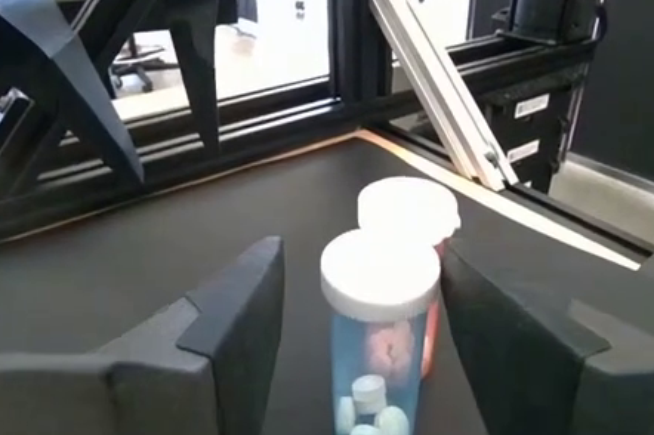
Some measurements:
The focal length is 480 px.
[request] Set the gripper width for the white cap at (378, 268): how wide is it? Tell me briefly.
[reply] Approximately 2.5cm.
